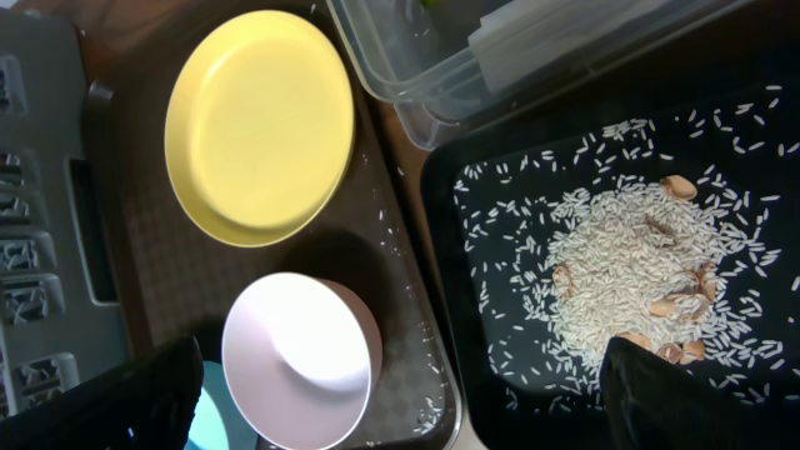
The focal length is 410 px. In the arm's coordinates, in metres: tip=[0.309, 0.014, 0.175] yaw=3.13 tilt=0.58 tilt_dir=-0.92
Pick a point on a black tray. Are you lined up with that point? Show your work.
Black tray: at (718, 88)
Spot straight below the gripper: (503, 283)
Offset right in the picture ~ 0.113 m
Offset up in the picture ~ 0.112 m
Picture right, in the arm's axes = (cos(yaw), sin(yaw)) = (cos(3.13), sin(3.13)) = (-1.000, 0.012)
Picture up, in the arm's axes = (-sin(yaw), cos(yaw)) = (-0.012, -1.000)
Move = offset right * picture right + offset up * picture up = 0.113 * (-1.000, 0.012) + 0.112 * (-0.012, -1.000) = (-0.114, -0.111) m
Target = tip + move = (0.309, 0.014) + (-0.114, -0.111) = (0.195, -0.097) m
Length of the move = sqrt((-0.114)**2 + (-0.111)**2) = 0.159 m
Lined up (within 0.02 m)? 0.159 >= 0.02, so no
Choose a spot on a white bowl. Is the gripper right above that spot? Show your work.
White bowl: at (301, 335)
Spot straight below the gripper: (503, 283)
Offset right in the picture ~ -0.151 m
Offset up in the picture ~ -0.048 m
Picture right, in the arm's axes = (cos(yaw), sin(yaw)) = (cos(3.13), sin(3.13)) = (-1.000, 0.012)
Picture up, in the arm's axes = (-sin(yaw), cos(yaw)) = (-0.012, -1.000)
Move = offset right * picture right + offset up * picture up = -0.151 * (-1.000, 0.012) + (-0.048) * (-0.012, -1.000) = (0.152, 0.046) m
Target = tip + move = (0.309, 0.014) + (0.152, 0.046) = (0.461, 0.060) m
Length of the move = sqrt(0.152**2 + 0.046**2) = 0.159 m
Lined up (within 0.02 m)? 0.159 >= 0.02, so no
